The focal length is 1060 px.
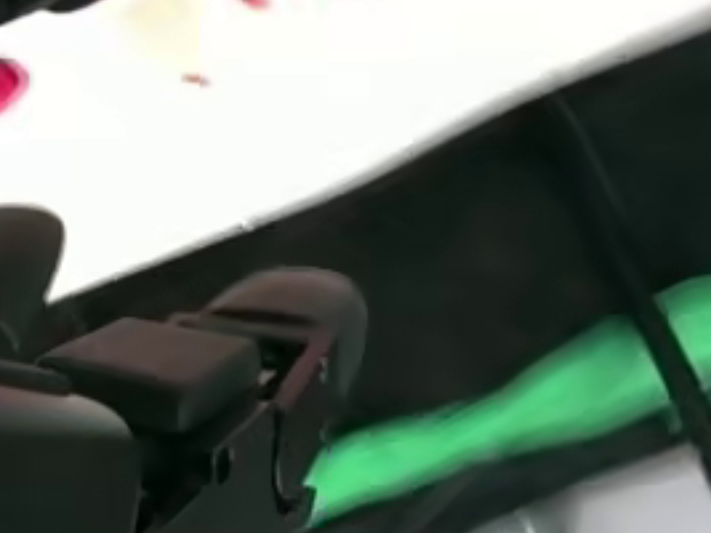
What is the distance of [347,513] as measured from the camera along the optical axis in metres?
1.03

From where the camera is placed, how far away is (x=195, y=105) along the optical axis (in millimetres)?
439

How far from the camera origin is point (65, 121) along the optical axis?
412 mm

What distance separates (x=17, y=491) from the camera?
0.07 metres

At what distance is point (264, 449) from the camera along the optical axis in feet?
0.41

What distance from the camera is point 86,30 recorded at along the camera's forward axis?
1.199 feet
